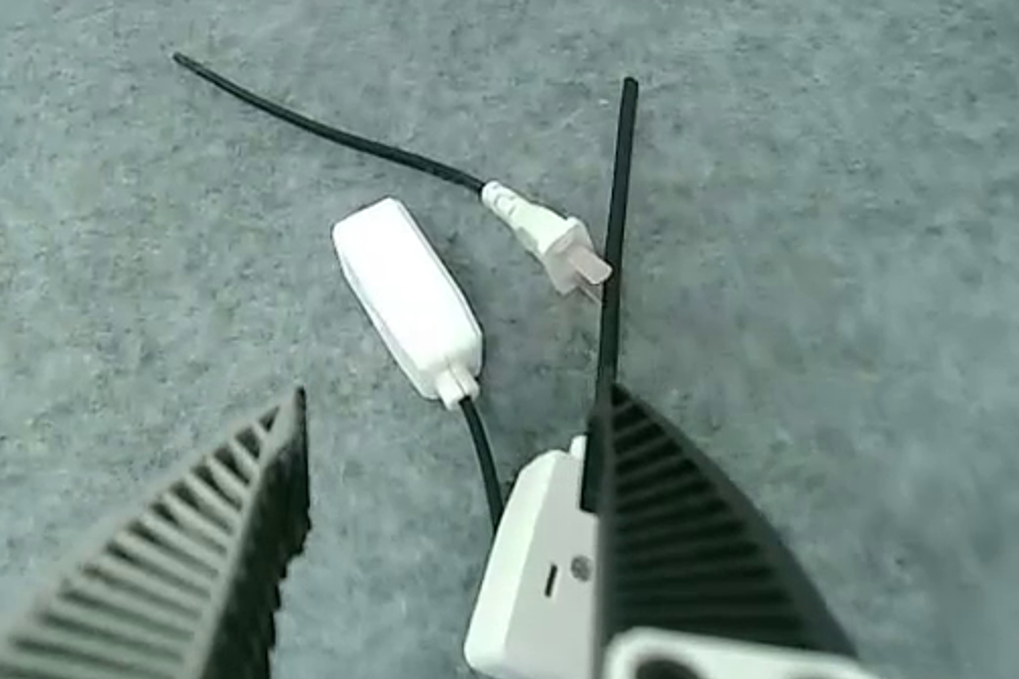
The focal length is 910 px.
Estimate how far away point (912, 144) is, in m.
0.271
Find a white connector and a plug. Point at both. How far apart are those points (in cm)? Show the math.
White connector: at (412, 298), depth ≈ 23.4 cm
Plug: at (556, 238), depth ≈ 24.4 cm
Difference across the image ≈ 4.2 cm
Depth difference = 24.4 − 23.4 = 1.0 cm
Straight-line distance = √(difference across the image² + depth difference²) = √(4.2² + 1.0²) = 4.3 cm
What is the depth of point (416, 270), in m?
0.237
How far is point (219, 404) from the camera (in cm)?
25.4
